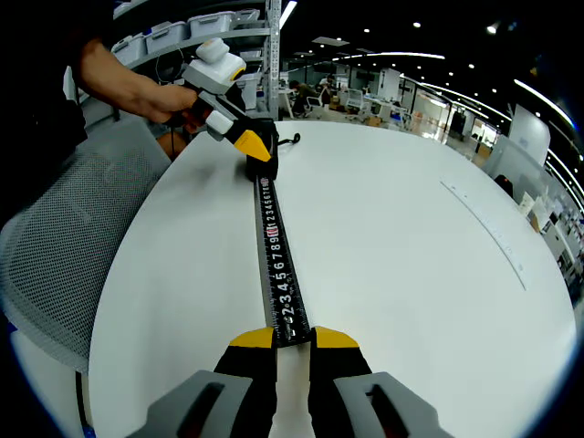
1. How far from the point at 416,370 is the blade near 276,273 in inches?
5.5
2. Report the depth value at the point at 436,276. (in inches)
6.2
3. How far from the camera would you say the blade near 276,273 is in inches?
5.8
